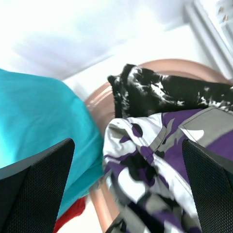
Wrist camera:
**Which one is less deep in the scene, the point at (39, 223) or the brown basket at (99, 97)?**
It looks like the point at (39, 223) is nearer.

**Tell me the distance between the brown basket at (99, 97) and the point at (145, 34). Answer in m.**
Best guess: 0.234 meters.

**Need the closer of the point at (101, 113) and the point at (117, 198) to the camera.**
The point at (117, 198) is closer.

**How far does the camera sit from the point at (160, 182)? Answer in m.**
It's about 0.307 meters away.

**Find the distance between the point at (145, 34) and the camera. Answer in m.**
The depth is 0.556 meters.

**I'd like the distance from the camera to the point at (107, 91). Answer in m.**
It's 0.517 meters away.

